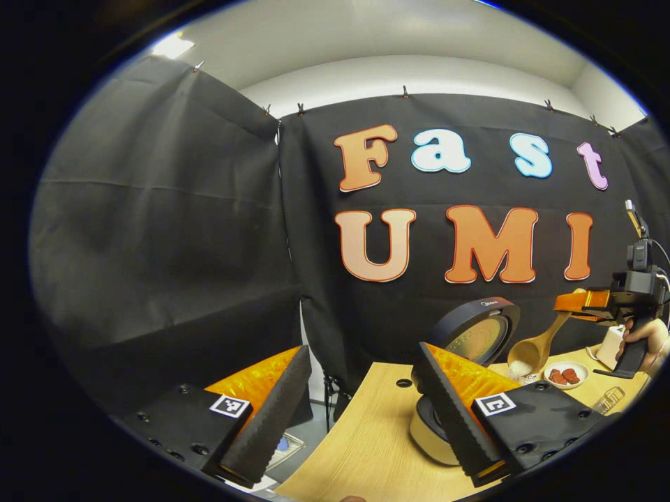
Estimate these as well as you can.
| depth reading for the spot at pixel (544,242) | 55cm |
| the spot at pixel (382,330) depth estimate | 85cm |
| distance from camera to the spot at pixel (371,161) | 82cm |
